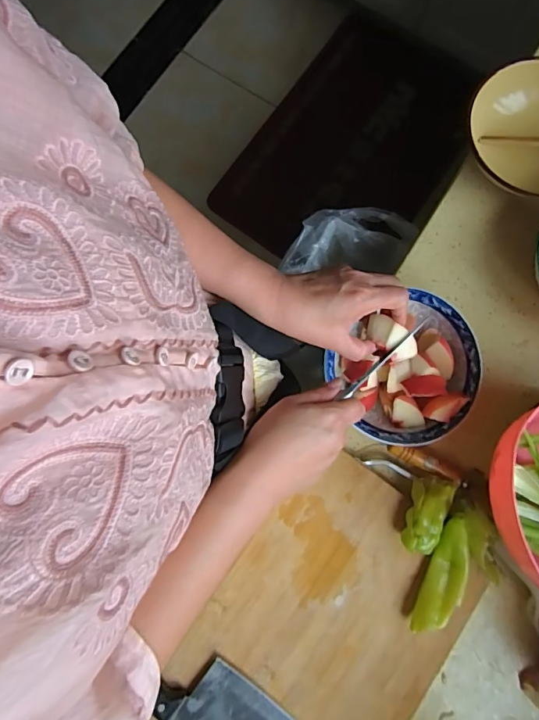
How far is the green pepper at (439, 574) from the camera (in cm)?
47.0
